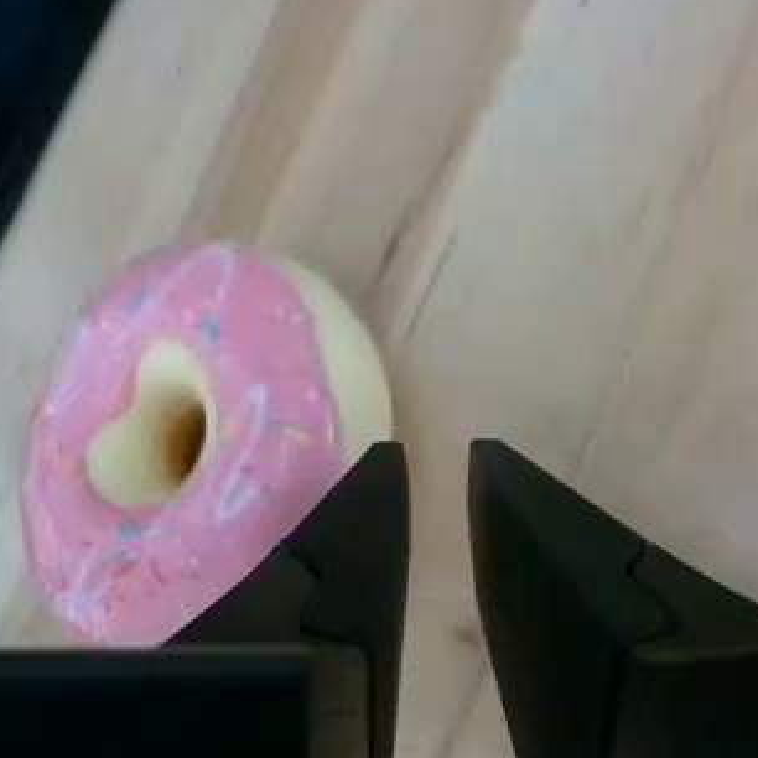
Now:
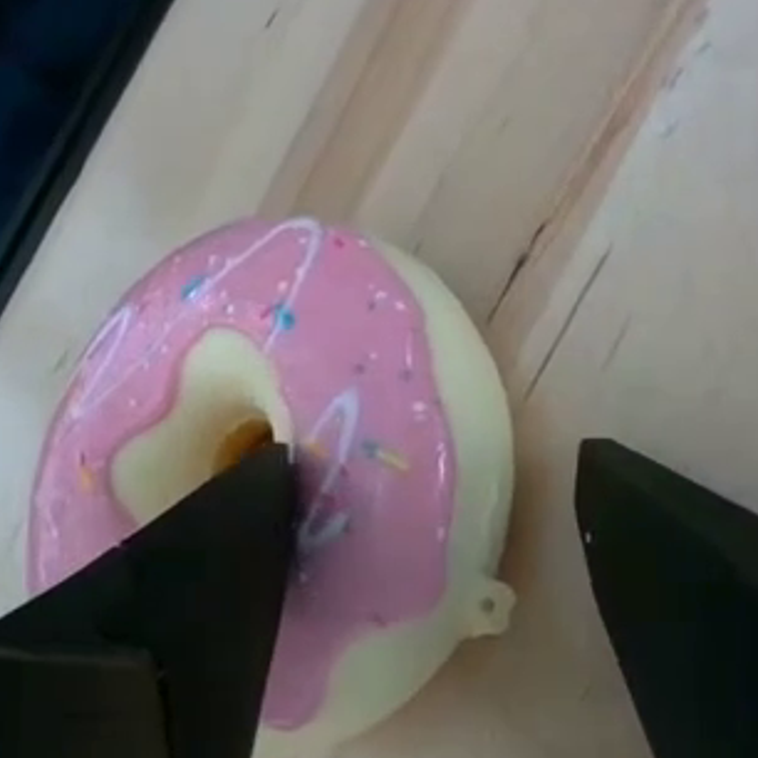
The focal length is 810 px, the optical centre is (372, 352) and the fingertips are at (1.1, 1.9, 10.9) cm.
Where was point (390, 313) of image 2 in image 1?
[287, 325]
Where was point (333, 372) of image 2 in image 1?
[247, 372]
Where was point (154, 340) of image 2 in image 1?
[110, 348]
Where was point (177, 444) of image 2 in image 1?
[135, 430]
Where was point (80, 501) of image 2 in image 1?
[62, 484]
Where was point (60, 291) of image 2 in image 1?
[11, 311]
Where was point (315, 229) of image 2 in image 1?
[229, 253]
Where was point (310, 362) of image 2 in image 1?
[230, 365]
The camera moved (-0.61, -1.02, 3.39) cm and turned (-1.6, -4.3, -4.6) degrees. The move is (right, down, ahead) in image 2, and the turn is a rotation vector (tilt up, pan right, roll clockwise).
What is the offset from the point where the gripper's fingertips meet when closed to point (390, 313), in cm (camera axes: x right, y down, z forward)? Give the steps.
Same point in image 1: (287, 325)
Lens distortion: small
With the camera's turn undone = (287, 325) rotated by (1.6, 4.3, 4.6) degrees = (351, 298)
Disparity in x = 351 - 390 = -39 px
Pixels from centre = 351 - 372 = -21 px
Depth = (focal length · move right - pixels from centre · move ahead) / disparity = (810 · (-0.61) - (-21) · 3.39) / (-39) = (-494.1 - (-71.19)) / (-39) = -422.91 / (-39) = 10.8 cm
Right of the camera = (x - centre x) · depth / focal length = (390 - 372) · 10.8 / 810 = 0.2 cm
Down from the camera = (y - centre y) · depth / focal length = (313 - 352) · 10.8 / 810 = -0.5 cm
Offset = (right, down, depth) - fingertips = (0.2, -0.5, 10.8) - (1.1, 1.9, 10.9) = (-0.9, -2.4, -0.1) cm
Would closing now pinch that exact spot? no
